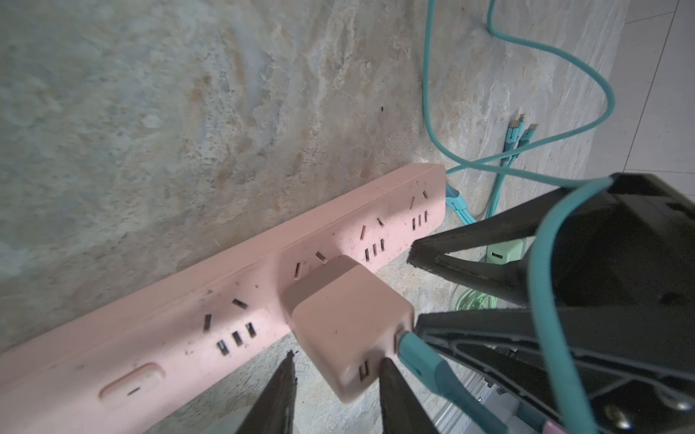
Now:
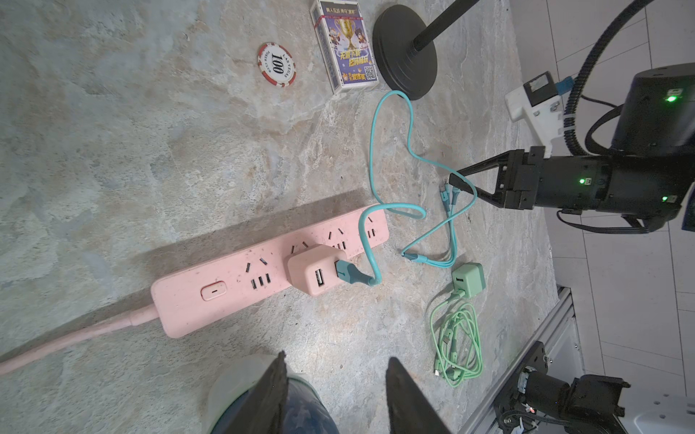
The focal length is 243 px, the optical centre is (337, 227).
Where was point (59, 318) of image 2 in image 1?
out of view
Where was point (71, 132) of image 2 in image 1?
out of view
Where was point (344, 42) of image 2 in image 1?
out of view
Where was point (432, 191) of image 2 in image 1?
[497, 134]
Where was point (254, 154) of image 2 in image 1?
[203, 42]
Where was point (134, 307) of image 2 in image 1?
out of view
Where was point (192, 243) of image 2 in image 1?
[69, 269]
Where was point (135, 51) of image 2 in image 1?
out of view
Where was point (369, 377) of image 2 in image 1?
hidden
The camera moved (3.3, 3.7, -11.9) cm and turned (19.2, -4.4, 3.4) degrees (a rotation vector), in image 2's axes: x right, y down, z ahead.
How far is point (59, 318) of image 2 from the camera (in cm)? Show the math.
In image 1: out of view, so can't triangulate
Estimated depth ≈ 16.2 cm
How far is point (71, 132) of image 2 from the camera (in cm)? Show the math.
In image 1: out of view, so can't triangulate
Estimated depth ≈ 16.8 cm
